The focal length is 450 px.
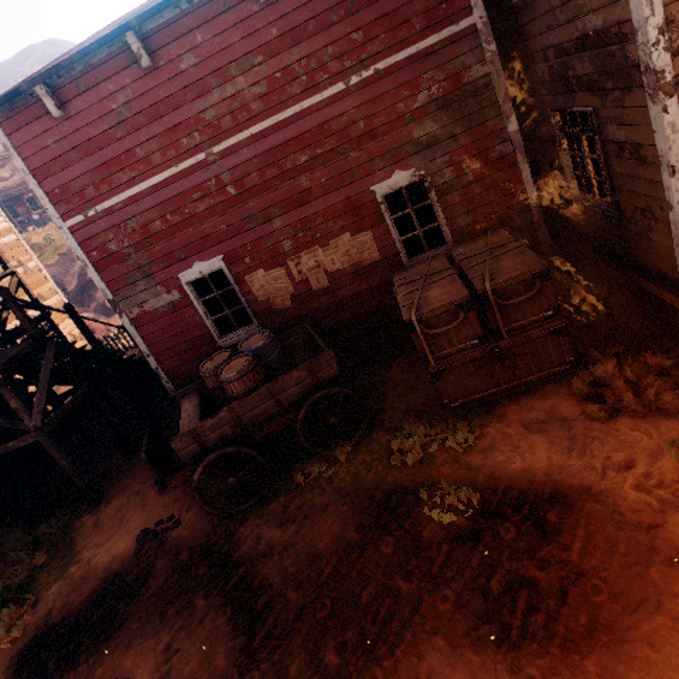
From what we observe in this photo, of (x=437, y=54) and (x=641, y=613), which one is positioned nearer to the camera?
(x=641, y=613)

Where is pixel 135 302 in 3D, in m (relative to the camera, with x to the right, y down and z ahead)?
(-4.02, -0.77, 8.77)

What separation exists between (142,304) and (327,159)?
4.59m

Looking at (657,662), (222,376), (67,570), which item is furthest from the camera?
(67,570)

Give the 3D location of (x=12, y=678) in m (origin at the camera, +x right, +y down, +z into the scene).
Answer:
(-4.47, 4.57, 6.47)

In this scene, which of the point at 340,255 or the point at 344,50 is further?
the point at 340,255

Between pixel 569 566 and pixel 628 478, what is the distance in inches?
47.6

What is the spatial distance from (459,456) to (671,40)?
520 centimetres

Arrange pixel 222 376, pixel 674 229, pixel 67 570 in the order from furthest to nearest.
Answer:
pixel 67 570 > pixel 222 376 > pixel 674 229

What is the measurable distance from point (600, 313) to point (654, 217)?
238 centimetres

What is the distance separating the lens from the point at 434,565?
5.21 m

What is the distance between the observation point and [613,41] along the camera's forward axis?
4.74 meters

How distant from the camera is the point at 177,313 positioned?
8.87 metres

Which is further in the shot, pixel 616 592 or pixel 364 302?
pixel 364 302

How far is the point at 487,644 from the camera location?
4.38m

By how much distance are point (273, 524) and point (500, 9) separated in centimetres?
886

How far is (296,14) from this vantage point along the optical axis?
256 inches

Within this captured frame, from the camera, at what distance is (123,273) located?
27.9 feet

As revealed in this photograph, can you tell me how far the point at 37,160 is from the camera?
24.8 feet

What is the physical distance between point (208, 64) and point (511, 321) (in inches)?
242

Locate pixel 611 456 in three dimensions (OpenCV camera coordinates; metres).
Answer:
(3.12, 1.31, 5.39)

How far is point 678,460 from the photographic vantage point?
5.04 meters

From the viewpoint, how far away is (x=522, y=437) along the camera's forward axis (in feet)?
20.2
